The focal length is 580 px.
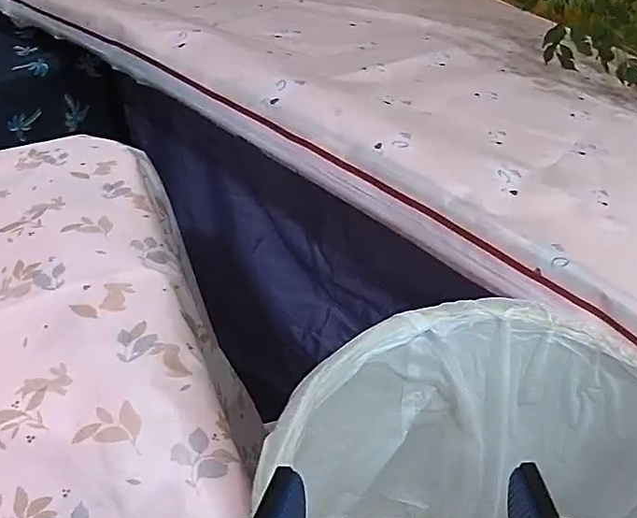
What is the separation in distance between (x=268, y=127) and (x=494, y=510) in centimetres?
33.7

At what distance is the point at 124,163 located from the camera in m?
0.43

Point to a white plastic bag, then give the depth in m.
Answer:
(636,412), 0.294 m

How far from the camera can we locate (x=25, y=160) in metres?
0.42

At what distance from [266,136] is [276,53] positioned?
0.13 meters

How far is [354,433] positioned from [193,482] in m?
0.12

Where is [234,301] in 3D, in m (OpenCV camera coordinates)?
(-0.120, 0.059, 0.815)

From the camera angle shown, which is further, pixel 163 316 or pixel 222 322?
pixel 222 322

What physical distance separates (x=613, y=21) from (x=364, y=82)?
29.2cm

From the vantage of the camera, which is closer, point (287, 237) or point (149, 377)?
point (149, 377)

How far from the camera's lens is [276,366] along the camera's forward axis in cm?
80.9

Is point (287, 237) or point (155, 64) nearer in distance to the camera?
point (155, 64)

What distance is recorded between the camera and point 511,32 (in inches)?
29.83

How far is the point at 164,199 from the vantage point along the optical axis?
1.652 ft

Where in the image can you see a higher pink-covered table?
(588, 168)

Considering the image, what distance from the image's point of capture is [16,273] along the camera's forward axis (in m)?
0.32

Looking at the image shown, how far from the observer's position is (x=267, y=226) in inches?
28.94

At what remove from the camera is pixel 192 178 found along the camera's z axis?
78.6 cm

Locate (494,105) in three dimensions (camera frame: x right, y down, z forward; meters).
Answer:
(0.161, -0.148, 0.512)
